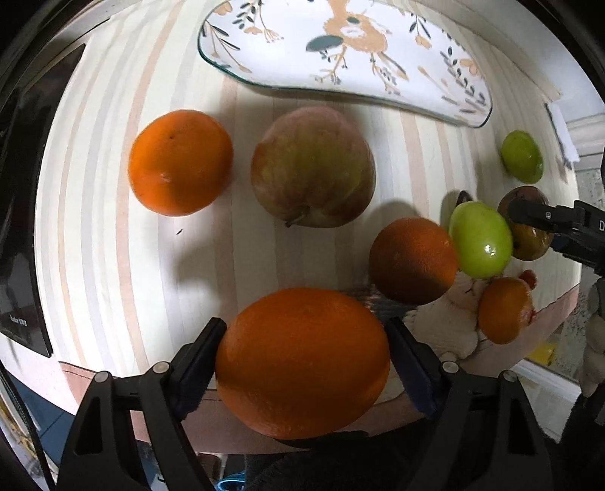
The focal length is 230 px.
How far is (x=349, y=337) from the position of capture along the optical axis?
0.276 ft

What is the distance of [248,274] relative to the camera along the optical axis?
14.5 centimetres

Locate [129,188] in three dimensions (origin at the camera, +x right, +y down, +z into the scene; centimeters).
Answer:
(-12.7, -4.9, 12.9)

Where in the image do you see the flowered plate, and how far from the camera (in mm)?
(446,91), 150 mm

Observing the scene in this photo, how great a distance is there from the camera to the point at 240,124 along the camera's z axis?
0.138 meters

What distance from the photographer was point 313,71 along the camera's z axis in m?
0.134

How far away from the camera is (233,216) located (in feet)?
0.465

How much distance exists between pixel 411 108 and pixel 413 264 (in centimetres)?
11.8

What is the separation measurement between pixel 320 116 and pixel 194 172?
63mm

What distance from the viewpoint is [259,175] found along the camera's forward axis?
3.90 inches

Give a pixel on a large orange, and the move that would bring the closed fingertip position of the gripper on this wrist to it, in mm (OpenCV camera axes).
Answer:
[303,363], offset (0, 4, -54)

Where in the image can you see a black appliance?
[23,212]

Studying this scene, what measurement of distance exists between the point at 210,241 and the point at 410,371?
132 mm

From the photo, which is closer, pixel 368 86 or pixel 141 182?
pixel 141 182

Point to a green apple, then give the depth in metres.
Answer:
(480,239), 0.128 metres

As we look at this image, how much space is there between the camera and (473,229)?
13.1 cm

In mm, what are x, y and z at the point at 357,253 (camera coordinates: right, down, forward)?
(37, -1, 154)

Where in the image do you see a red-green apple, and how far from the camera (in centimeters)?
(313,166), 8.9 centimeters

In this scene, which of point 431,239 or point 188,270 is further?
point 188,270

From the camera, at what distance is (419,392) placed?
67 mm

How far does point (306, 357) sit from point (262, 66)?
0.185 meters

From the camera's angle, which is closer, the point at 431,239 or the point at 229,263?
the point at 431,239
